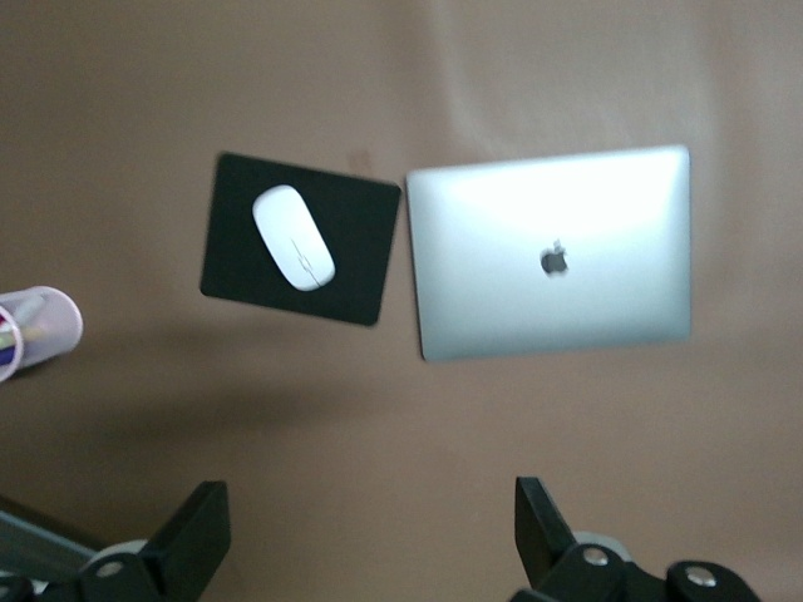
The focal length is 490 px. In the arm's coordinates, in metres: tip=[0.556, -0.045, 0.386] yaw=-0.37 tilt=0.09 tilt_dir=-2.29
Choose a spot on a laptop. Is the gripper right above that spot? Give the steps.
Laptop: at (552, 251)
Spot straight below the gripper: (406, 302)
Error right in the picture ≈ 0.160 m
Error up in the picture ≈ 0.056 m
Picture right, in the arm's axes = (cos(yaw), sin(yaw)) = (cos(-0.37), sin(-0.37)) = (0.932, -0.362)
Picture up, in the arm's axes = (-sin(yaw), cos(yaw)) = (0.362, 0.932)
Move = error right × picture right + error up × picture up = 0.160 × (0.932, -0.362) + 0.056 × (0.362, 0.932) = (0.169, -0.006) m
New position = tip + move = (0.556, -0.045) + (0.169, -0.006) = (0.725, -0.051) m
Length of the move = √(0.169² + (-0.006)²) = 0.169 m
Lined up (within 0.02 m)? 0.169 ≥ 0.02, so no
